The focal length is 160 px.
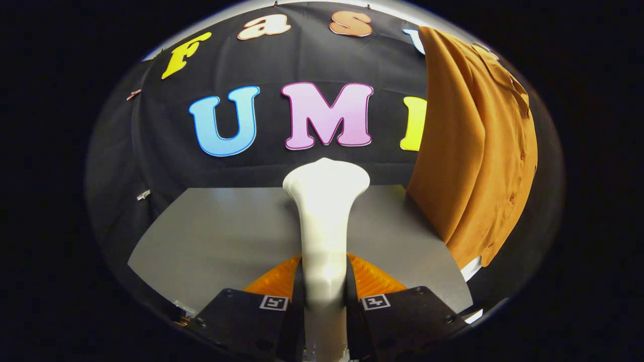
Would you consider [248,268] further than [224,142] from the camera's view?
No

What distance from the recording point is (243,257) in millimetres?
167

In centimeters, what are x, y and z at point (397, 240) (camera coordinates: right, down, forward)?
(9.2, 7.7, 18.4)

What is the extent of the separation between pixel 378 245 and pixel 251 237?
166 mm

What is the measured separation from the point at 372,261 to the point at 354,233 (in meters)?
0.053

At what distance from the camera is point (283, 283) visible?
9.1 cm

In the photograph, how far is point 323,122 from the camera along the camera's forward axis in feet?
2.068

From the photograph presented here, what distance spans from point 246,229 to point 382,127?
71.0 cm

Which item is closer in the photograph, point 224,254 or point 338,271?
point 338,271

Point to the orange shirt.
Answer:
(473, 150)

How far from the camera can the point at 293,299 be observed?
0.238 ft

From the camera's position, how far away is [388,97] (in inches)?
23.81

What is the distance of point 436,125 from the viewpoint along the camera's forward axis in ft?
0.516

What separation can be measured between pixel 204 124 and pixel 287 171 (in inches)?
18.13

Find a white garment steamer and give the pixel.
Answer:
(325, 201)

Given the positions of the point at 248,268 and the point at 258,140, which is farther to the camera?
the point at 258,140

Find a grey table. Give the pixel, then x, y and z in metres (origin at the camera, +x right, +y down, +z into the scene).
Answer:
(211, 236), at (-0.169, 0.083, 0.193)

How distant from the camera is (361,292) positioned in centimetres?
7.9

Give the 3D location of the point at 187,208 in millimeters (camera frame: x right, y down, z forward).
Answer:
(-282, 50, 249)

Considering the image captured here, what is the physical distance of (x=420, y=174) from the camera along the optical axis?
8.55 inches
